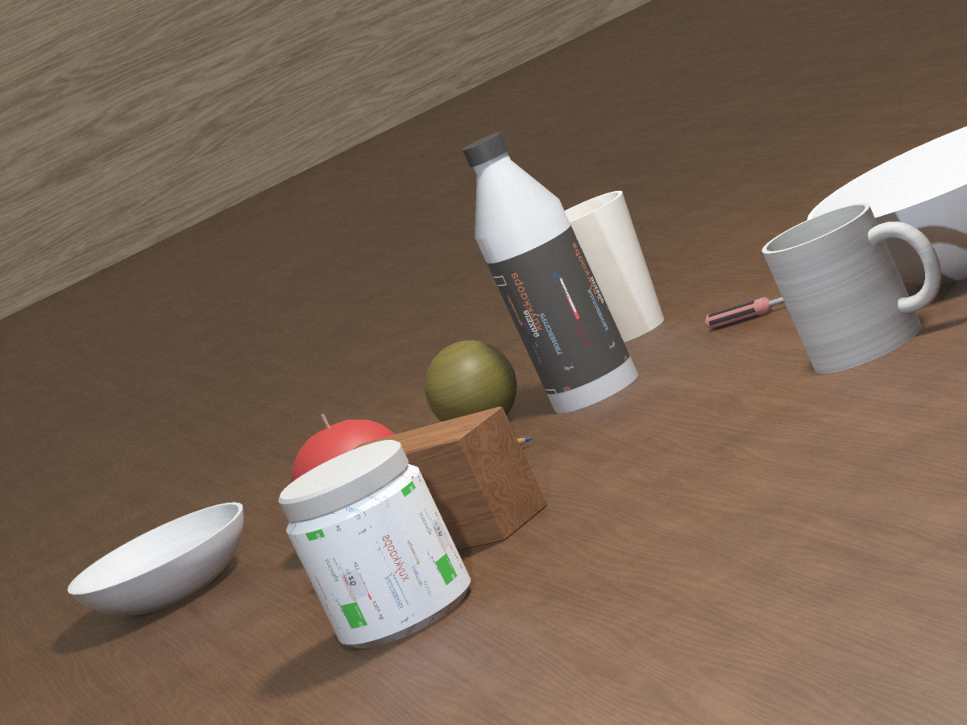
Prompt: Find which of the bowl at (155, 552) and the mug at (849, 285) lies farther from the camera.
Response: bowl

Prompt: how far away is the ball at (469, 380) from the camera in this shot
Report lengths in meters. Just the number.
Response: 2.03

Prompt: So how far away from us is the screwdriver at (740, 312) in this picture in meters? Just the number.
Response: 2.02

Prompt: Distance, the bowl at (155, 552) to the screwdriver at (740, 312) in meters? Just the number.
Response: 0.45

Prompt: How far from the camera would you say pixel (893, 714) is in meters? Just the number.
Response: 1.18

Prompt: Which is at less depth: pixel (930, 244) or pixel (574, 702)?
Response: pixel (574, 702)

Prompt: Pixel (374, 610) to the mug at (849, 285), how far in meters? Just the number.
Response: 0.37

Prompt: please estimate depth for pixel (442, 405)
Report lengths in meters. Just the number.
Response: 2.04

